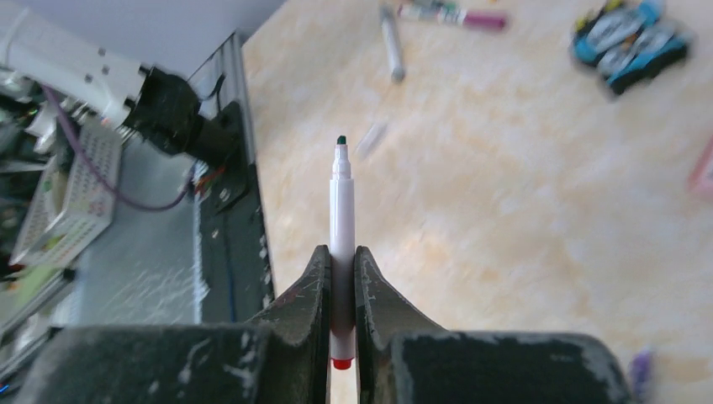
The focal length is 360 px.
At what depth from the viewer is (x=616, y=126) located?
25.1 cm

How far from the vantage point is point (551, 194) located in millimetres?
261

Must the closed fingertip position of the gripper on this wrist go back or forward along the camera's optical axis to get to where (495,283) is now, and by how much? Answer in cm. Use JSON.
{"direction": "forward", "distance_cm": 11.3}

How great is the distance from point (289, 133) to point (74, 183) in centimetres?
50.6

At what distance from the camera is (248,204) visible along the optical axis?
472mm

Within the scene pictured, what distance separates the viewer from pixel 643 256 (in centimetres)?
21.7

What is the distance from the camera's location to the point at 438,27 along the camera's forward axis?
1.279ft

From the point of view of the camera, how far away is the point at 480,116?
1.047 feet

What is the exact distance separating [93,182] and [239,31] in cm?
42.1

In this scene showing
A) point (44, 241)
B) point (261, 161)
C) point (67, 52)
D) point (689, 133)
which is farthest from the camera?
point (44, 241)

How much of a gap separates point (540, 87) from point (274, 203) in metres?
0.31

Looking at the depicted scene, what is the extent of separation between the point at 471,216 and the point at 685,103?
154 millimetres

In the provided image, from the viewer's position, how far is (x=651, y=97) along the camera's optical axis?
24.5cm

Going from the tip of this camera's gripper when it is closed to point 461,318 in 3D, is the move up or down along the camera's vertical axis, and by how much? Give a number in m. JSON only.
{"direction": "down", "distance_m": 0.063}

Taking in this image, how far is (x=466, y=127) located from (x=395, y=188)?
0.274 feet

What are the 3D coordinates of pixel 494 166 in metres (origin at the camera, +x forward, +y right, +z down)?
(0.295, 0.112, -0.031)

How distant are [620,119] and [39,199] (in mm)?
1104

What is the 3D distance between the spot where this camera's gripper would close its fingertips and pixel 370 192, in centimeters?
21.7

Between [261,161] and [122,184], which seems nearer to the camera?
[261,161]

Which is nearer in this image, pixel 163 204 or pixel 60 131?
pixel 163 204

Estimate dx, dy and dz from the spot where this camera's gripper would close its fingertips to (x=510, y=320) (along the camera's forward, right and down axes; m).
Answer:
(0.098, 0.109, 0.058)

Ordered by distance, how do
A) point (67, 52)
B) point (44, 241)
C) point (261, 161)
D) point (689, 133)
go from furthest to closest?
point (44, 241)
point (261, 161)
point (67, 52)
point (689, 133)

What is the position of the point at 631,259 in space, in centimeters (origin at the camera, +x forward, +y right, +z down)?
(22.0, 16.8, 3.4)

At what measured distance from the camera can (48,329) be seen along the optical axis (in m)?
0.65

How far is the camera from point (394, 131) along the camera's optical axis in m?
0.37

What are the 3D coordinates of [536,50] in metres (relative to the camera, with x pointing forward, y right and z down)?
(0.310, 0.154, -0.133)

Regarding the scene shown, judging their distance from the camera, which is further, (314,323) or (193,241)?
(193,241)
